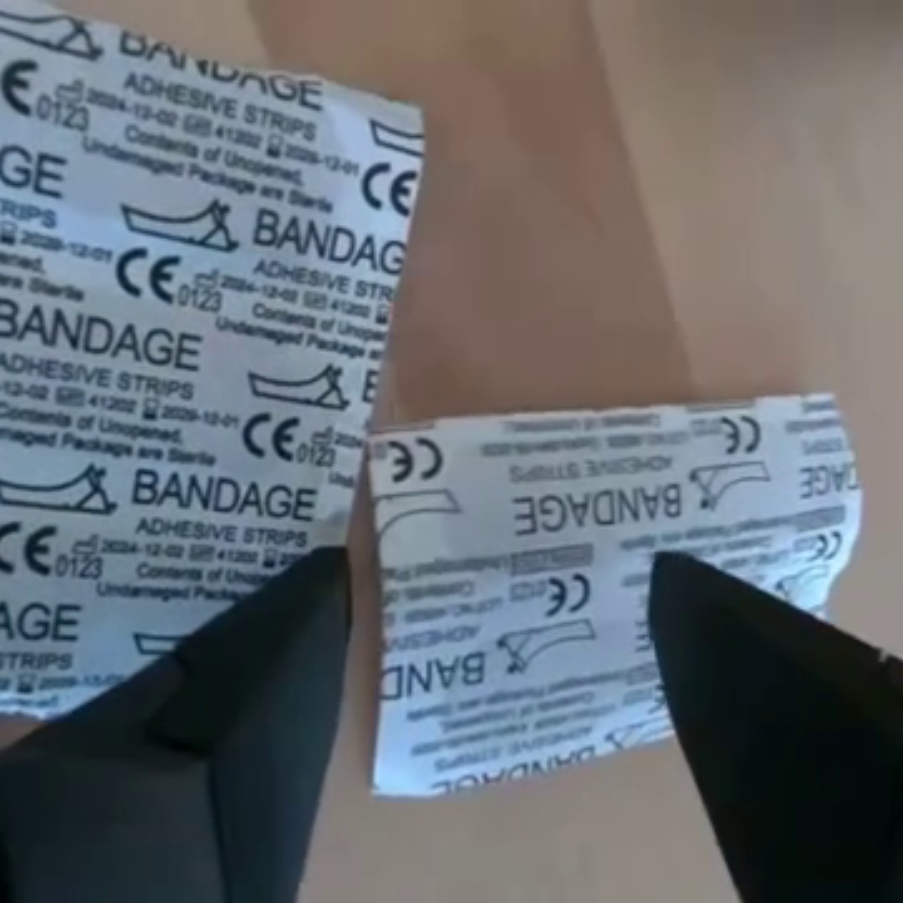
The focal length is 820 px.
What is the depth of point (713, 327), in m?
0.13
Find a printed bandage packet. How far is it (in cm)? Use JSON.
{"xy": [530, 502], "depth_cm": 11.2}
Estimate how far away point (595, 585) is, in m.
0.12
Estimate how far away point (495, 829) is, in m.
0.12
